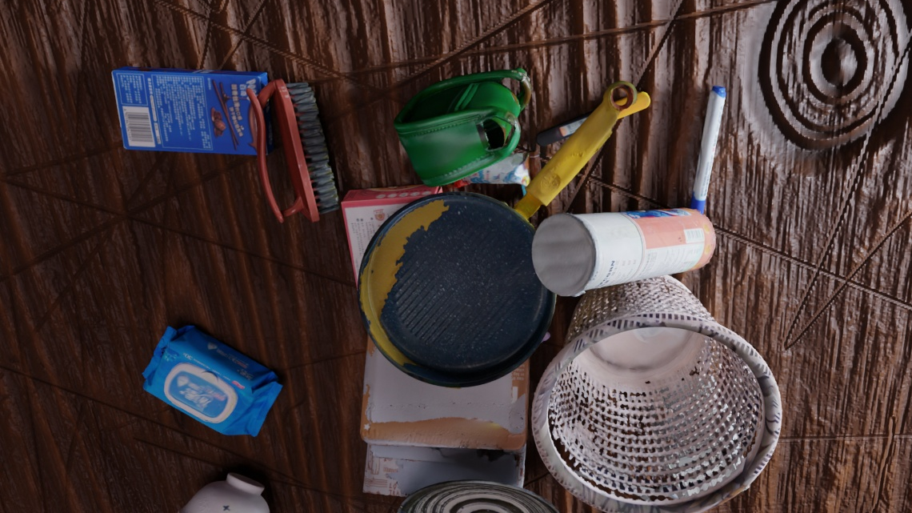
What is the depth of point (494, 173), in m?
0.755
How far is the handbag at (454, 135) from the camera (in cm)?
70.2
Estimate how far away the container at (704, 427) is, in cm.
83.3
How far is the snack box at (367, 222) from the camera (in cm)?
80.1
